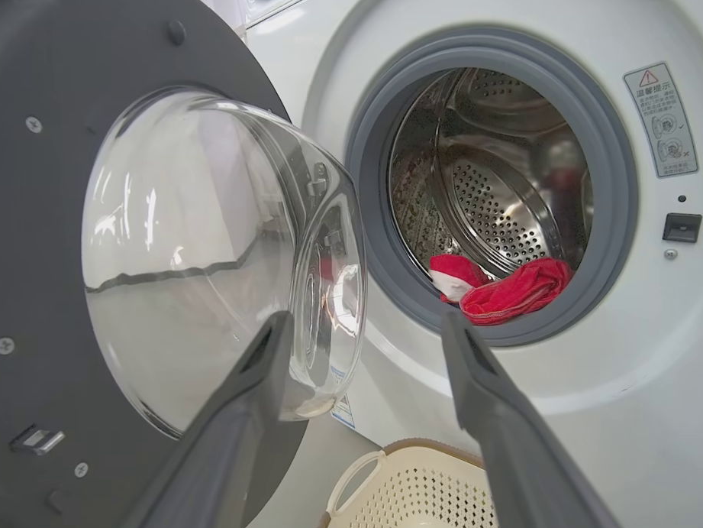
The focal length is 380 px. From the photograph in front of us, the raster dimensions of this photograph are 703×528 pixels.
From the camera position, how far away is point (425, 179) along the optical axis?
2.444ft

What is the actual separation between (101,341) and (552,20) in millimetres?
378

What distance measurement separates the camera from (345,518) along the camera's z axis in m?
0.452

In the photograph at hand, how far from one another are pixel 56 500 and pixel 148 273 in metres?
0.113

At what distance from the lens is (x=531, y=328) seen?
38.9cm

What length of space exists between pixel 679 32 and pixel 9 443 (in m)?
0.427

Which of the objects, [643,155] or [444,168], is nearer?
[643,155]

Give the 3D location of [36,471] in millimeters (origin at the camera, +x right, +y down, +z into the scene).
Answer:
(-138, 91, 158)

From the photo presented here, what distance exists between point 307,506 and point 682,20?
735 millimetres

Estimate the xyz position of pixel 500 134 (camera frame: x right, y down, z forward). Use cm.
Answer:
(27.0, -23.6, 67.2)

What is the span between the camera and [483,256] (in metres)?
0.776

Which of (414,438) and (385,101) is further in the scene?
(414,438)

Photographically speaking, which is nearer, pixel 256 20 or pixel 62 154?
pixel 62 154

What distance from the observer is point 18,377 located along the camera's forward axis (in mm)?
157

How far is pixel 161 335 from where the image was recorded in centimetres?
21.6

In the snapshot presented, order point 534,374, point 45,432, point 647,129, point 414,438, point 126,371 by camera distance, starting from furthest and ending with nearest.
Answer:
point 414,438
point 534,374
point 647,129
point 126,371
point 45,432

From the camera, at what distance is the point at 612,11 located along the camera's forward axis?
251 mm

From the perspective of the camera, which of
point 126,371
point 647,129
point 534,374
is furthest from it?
point 534,374

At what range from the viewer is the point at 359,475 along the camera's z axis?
48.3cm

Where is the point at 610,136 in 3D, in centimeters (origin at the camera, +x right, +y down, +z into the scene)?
(19.9, -9.8, 28.1)

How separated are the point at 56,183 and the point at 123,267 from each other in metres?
0.051

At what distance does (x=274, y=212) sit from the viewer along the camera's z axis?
27.2 cm
